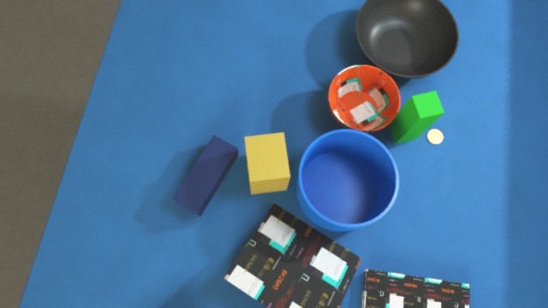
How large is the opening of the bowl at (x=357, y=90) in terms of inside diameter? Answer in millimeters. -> ~107 mm.
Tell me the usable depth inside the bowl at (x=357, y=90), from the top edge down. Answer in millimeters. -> ~49 mm.
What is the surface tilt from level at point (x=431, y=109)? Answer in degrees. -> ~0°.
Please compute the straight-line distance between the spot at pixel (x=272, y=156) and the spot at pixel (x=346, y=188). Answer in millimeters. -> ~147 mm.
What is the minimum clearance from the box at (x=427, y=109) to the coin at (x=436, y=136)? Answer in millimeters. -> ~20 mm.
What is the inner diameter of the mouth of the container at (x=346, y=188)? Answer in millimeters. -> ~131 mm.
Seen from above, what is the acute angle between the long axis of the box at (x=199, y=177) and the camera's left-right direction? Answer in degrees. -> ~61°.
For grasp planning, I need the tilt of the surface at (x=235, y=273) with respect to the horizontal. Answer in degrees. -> ~24°.
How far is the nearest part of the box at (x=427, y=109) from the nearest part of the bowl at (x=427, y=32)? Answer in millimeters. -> ~51 mm.
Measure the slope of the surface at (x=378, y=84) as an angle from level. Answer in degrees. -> ~66°.
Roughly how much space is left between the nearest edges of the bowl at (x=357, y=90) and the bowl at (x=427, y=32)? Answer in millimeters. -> ~5 mm.
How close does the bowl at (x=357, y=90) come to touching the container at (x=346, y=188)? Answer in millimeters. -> ~14 mm.
